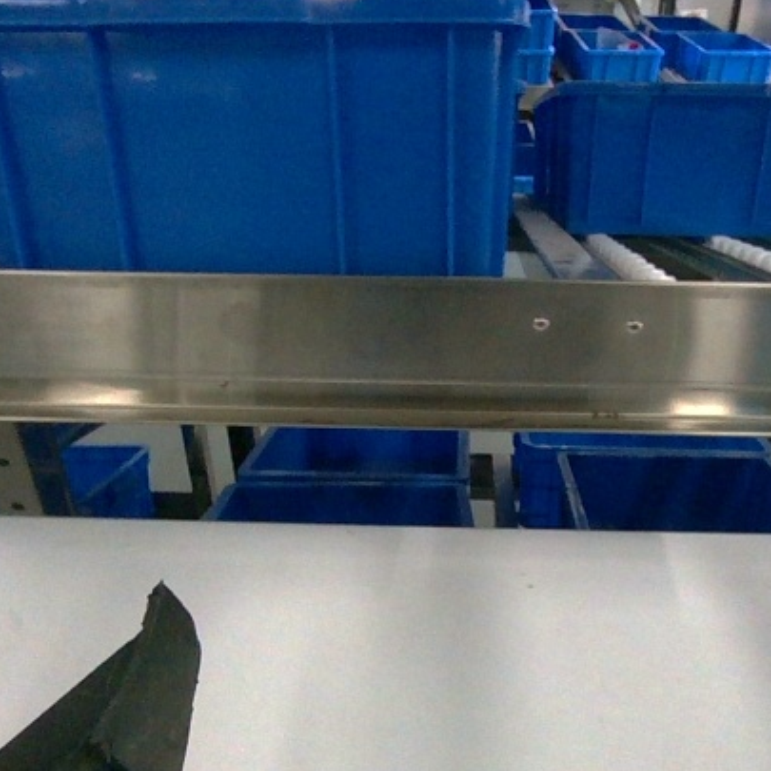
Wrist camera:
How far does the blue crate at (273,118) sit from the gripper fingertips?
1. 25.7 centimetres
2. 41.3 centimetres
Answer: 2
